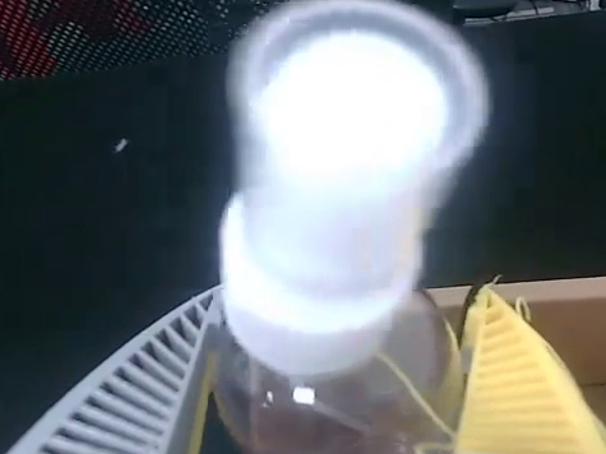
the spot at pixel column 576, row 219 distance from viewpoint (m) ... 0.214
depth at the spot at pixel column 491, row 231 (m) ... 0.217
camera depth of the spot at pixel column 101, row 339 (m) ... 0.215
depth reading for the spot at pixel column 541, row 126 (m) ... 0.246
depth of the spot at pixel column 60, row 248 (m) ... 0.248
